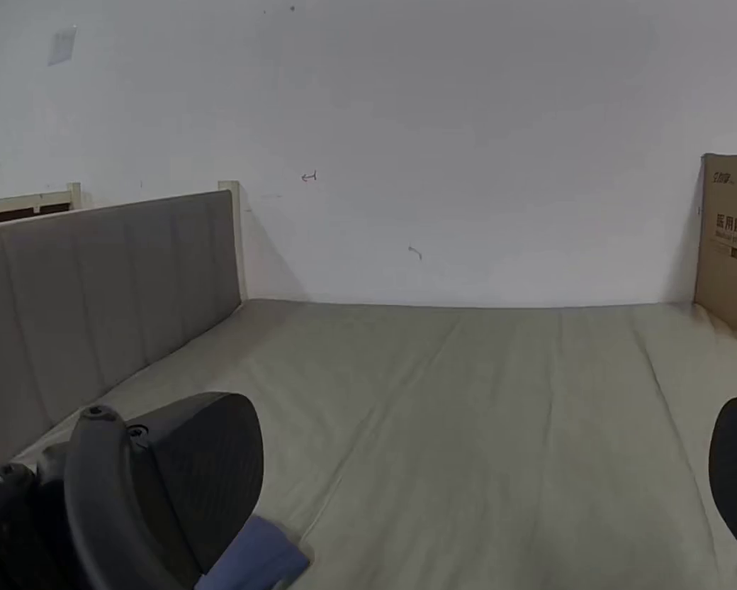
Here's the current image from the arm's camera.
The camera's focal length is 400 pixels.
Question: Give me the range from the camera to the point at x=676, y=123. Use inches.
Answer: 35

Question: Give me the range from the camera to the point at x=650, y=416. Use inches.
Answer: 22

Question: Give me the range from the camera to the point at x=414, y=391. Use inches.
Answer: 31

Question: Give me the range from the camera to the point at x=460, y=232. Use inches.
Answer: 46

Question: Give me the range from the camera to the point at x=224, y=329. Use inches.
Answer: 44

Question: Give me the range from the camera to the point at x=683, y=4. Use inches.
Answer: 29

